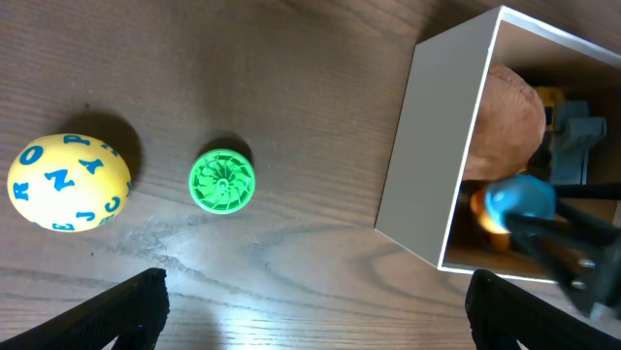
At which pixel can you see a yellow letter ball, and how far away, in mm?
(67, 182), 186 mm

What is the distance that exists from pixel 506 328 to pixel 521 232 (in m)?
0.200

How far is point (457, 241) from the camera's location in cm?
31.2

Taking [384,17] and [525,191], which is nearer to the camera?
[525,191]

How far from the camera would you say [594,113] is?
0.299 metres

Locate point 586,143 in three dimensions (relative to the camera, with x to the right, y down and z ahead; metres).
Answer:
(0.245, -0.029, 0.279)

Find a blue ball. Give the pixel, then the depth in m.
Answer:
[518, 198], 0.252 m

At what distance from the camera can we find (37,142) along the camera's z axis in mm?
192

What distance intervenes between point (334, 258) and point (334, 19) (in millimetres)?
223

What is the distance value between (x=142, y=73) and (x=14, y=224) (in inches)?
5.82

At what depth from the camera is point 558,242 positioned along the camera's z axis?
218 mm

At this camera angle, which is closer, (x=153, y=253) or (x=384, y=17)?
(x=153, y=253)

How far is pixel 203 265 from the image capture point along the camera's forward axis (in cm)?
27.6

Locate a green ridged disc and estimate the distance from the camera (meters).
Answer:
(222, 182), 0.247 meters

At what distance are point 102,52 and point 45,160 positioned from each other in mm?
100

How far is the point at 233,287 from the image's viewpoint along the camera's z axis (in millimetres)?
286

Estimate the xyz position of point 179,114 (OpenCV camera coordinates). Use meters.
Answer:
(-0.109, -0.050, 0.257)

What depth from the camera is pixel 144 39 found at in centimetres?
24.4

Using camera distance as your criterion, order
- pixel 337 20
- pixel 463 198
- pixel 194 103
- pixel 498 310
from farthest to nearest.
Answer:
pixel 463 198, pixel 337 20, pixel 194 103, pixel 498 310

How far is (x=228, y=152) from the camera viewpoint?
24.8 cm
